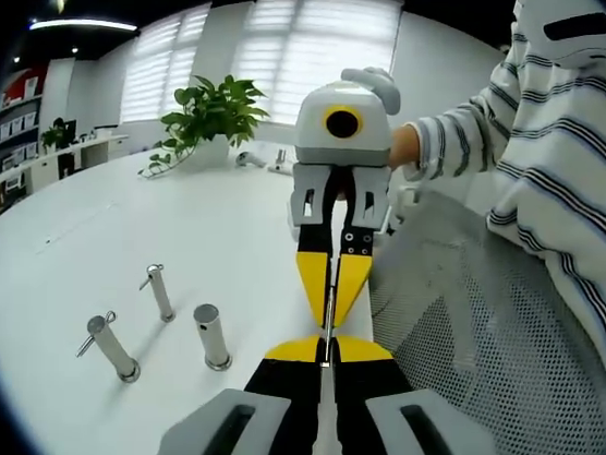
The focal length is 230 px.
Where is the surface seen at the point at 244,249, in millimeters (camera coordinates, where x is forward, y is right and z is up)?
(353, -91, -33)

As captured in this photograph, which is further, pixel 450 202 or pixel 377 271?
pixel 377 271

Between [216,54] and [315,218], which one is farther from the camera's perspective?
[216,54]

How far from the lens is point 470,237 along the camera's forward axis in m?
0.224

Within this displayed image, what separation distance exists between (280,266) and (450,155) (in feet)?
0.919

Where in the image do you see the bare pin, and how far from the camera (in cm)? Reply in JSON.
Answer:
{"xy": [213, 336], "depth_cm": 14.9}

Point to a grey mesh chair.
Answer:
(472, 330)

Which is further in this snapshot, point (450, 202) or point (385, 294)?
point (385, 294)

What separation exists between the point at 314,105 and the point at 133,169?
878 millimetres

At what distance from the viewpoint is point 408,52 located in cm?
171.1

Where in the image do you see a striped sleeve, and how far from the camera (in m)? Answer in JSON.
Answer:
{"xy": [463, 139], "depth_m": 0.238}

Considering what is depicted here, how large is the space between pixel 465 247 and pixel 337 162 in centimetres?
18.7

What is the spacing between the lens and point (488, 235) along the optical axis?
19.9cm

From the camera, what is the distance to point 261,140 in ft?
7.781

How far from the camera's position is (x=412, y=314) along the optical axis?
0.246 meters

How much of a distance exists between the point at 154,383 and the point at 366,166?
263 millimetres

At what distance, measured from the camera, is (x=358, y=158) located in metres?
0.175

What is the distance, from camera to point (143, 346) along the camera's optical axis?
163 mm

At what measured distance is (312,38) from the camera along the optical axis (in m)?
1.868

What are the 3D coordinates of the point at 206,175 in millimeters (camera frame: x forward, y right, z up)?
(707, -320, 173)
